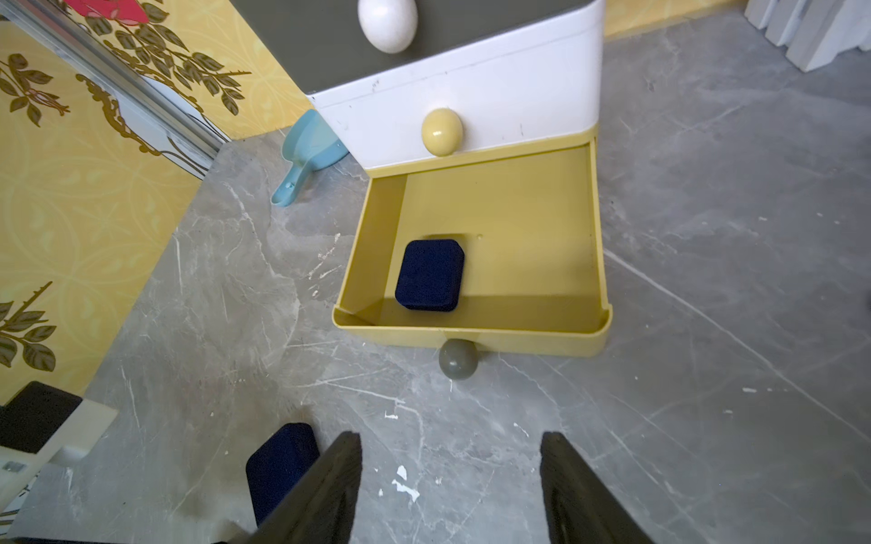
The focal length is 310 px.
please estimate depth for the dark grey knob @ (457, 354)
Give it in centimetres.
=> 21.4 centimetres.
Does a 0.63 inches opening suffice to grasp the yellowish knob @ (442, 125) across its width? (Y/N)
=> N.
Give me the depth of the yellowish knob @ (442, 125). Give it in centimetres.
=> 19.8 centimetres.
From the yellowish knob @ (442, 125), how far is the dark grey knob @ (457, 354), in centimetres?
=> 14.3 centimetres.
